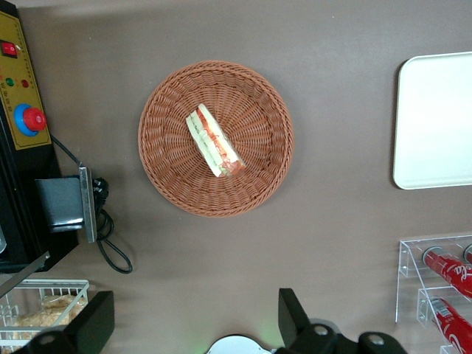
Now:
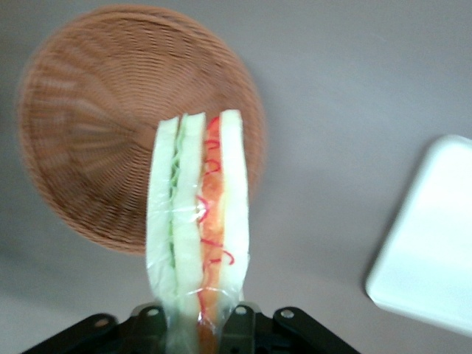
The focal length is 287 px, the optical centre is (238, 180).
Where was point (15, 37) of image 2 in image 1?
[119, 114]
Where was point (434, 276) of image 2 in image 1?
[439, 155]
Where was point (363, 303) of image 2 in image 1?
[398, 193]
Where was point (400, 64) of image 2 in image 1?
[356, 27]
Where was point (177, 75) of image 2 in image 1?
[220, 95]
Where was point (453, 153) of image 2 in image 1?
[416, 68]
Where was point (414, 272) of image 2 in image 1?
[423, 158]
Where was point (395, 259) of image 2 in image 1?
[407, 155]
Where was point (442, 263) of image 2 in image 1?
[440, 144]
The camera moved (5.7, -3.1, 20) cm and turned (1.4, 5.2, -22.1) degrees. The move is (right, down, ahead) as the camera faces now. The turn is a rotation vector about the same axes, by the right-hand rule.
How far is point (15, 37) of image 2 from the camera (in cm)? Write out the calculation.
Same point in image 1: (119, 114)
Lens distortion: small
With the camera's turn undone = (119, 114) rotated by (-1.4, -5.2, 22.1) degrees = (123, 73)
Parallax in x = 123 − 15 = 108 px
Pixels from centre = 123 − 238 = -115 px
Depth = (focal length × move right − pixels from centre × move ahead) ÷ parallax = (287 × 5.7 − (-115) × 20) ÷ 108 = (1635.9 − (-2300)) ÷ 108 = 3935.9 ÷ 108 = 36.4 cm
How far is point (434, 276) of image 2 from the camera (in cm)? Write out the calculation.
Same point in image 1: (439, 155)
Lens distortion: small
With the camera's turn undone = (439, 155) rotated by (-1.4, -5.2, 22.1) degrees = (397, 231)
Parallax in y = 231 − 276 = -45 px
Pixels from centre = 231 − 180 = 51 px
Depth = (focal length × move down − pixels from centre × move ahead) ÷ parallax = (287 × (-3.1) − 51 × 20) ÷ (-45) = (-889.7 − 1020) ÷ (-45) = -1909.7 ÷ (-45) = 42.4 cm
